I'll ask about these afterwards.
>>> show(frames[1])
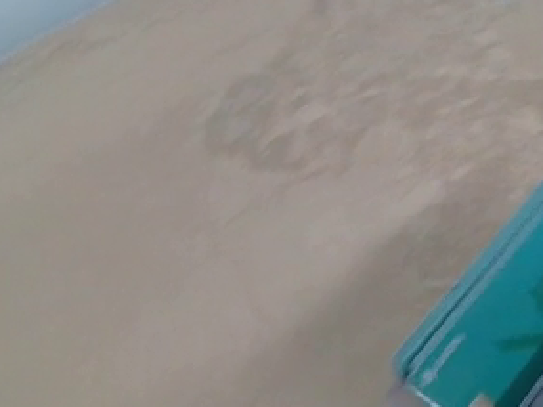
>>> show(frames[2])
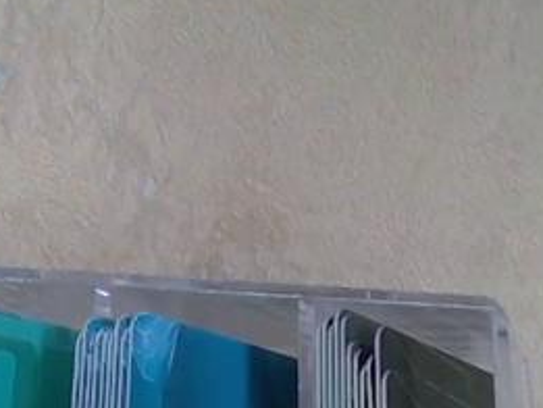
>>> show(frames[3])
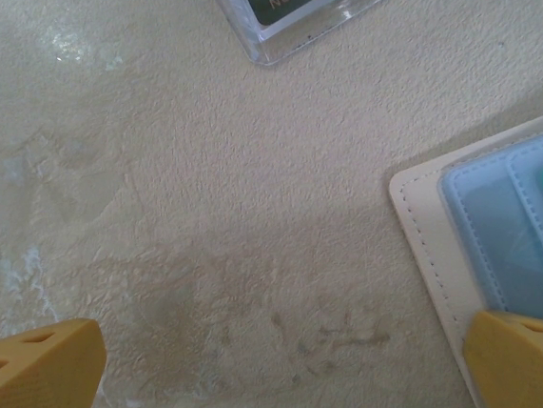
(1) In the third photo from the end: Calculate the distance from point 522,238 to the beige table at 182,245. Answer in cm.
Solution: Roughly 16.7 cm.
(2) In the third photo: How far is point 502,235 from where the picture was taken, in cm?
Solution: Roughly 9.2 cm.
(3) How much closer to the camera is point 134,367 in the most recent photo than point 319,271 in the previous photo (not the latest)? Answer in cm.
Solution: 8.3 cm.
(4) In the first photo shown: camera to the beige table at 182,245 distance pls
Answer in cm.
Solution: Roughly 34.6 cm.
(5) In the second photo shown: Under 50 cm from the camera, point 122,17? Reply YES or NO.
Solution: YES.
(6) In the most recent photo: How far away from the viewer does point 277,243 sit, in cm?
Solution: Roughly 10.2 cm.
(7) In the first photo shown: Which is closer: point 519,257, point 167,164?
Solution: Point 519,257.
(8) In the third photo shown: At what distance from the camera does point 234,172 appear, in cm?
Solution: Roughly 10.4 cm.
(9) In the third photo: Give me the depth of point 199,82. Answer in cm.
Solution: Roughly 10.6 cm.
